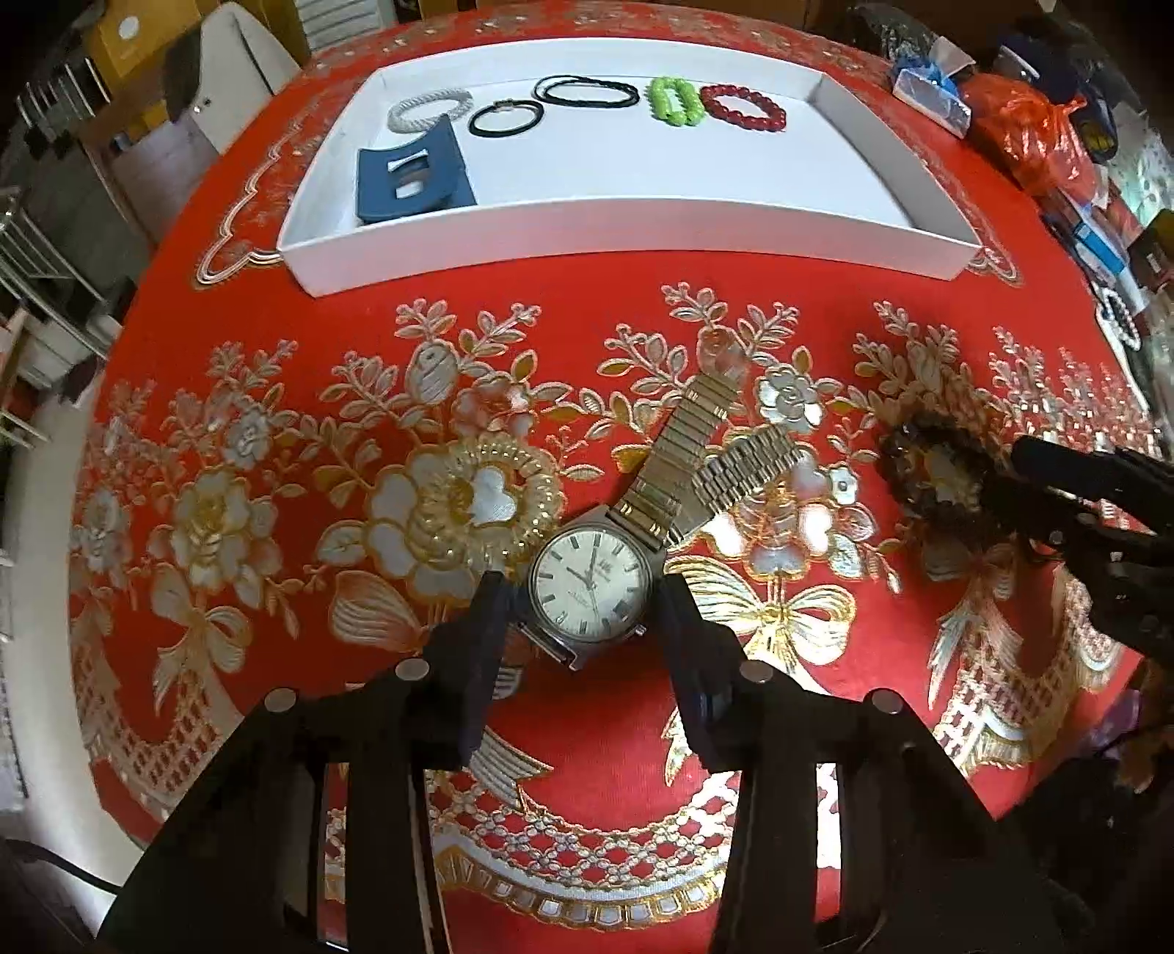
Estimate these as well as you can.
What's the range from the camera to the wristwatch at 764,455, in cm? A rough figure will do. ~14 centimeters
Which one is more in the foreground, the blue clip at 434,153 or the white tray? the blue clip
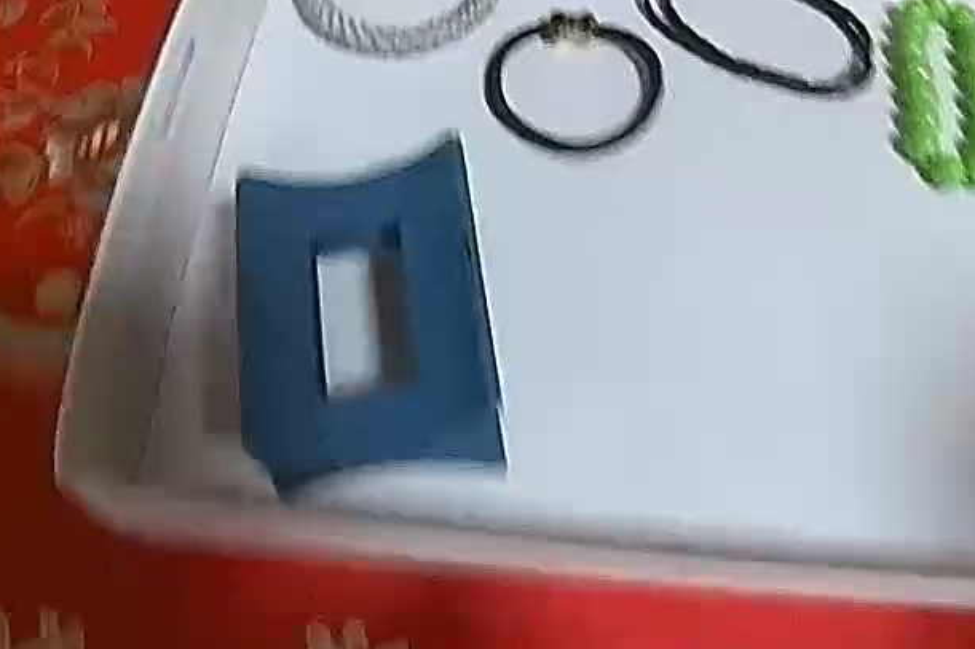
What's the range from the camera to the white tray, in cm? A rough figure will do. ~21 centimeters
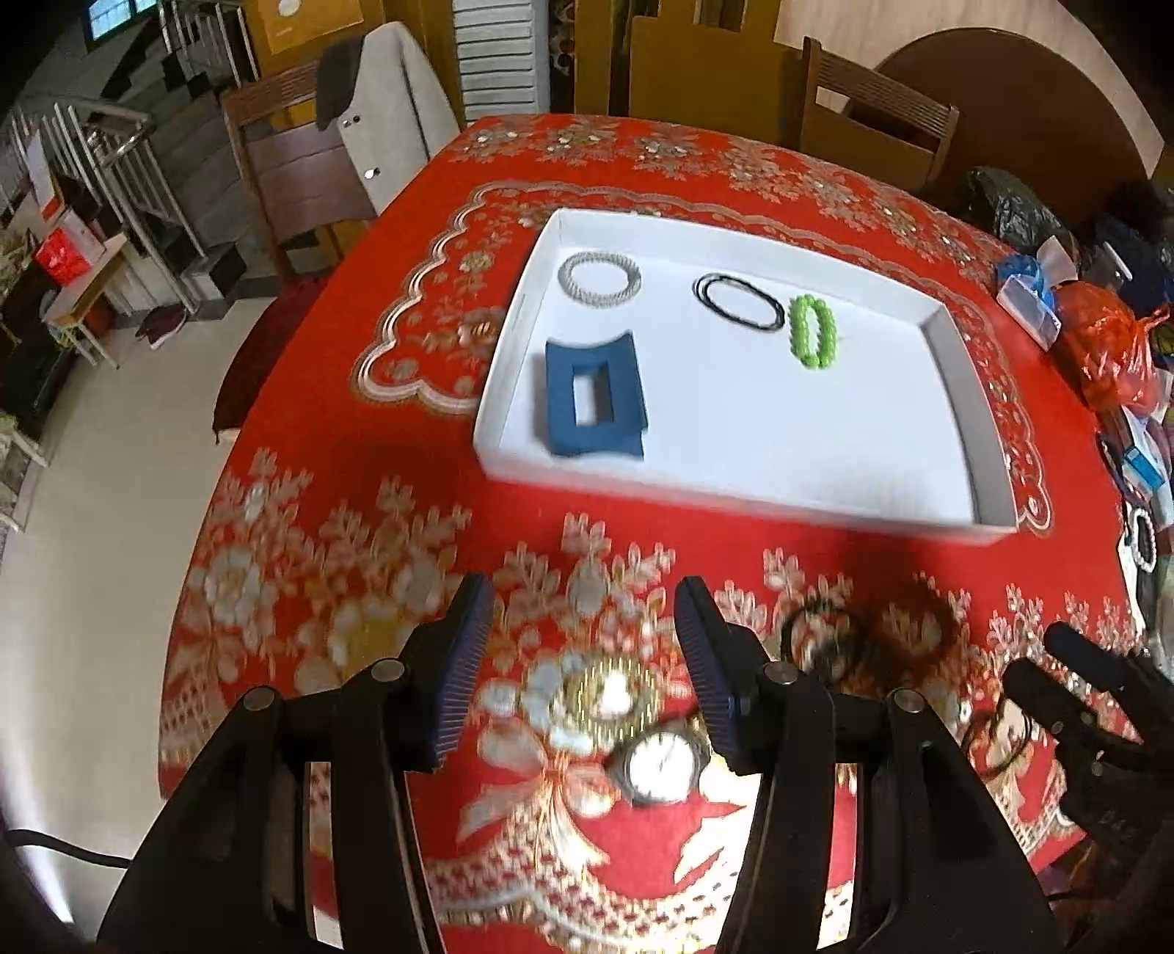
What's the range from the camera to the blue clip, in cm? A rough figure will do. ~23 centimeters
